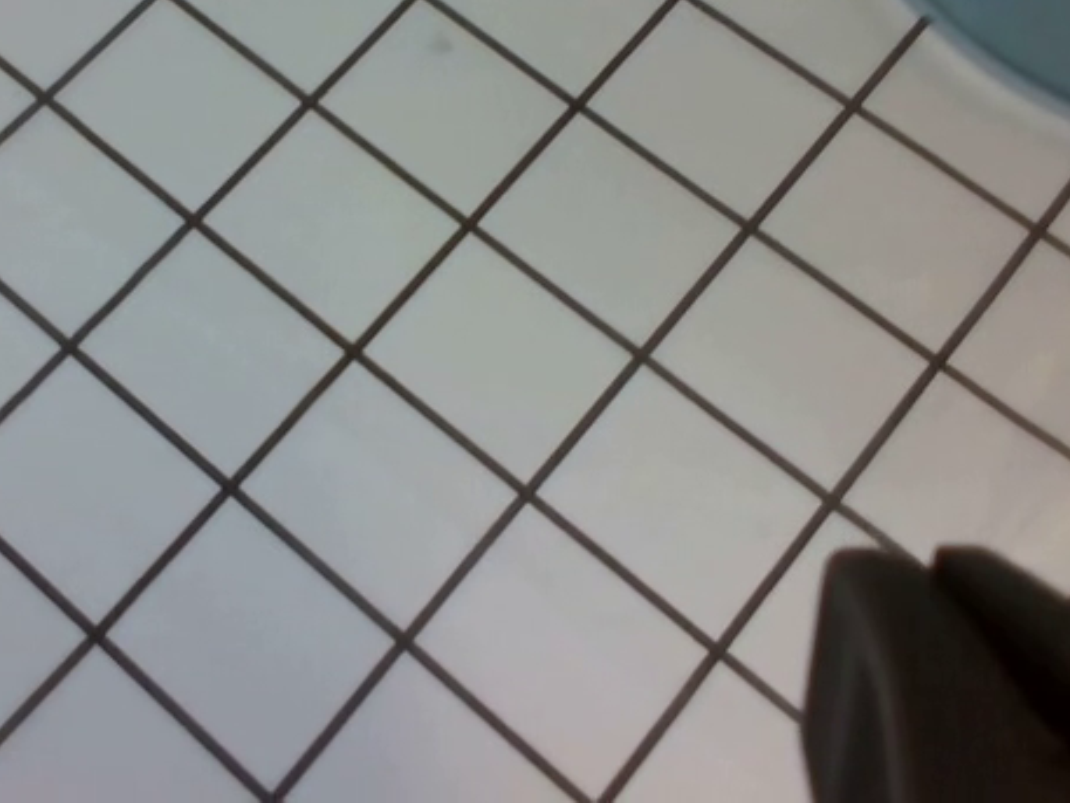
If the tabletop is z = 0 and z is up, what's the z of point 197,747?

approximately 0.0 centimetres

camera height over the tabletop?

approximately 29.9 centimetres

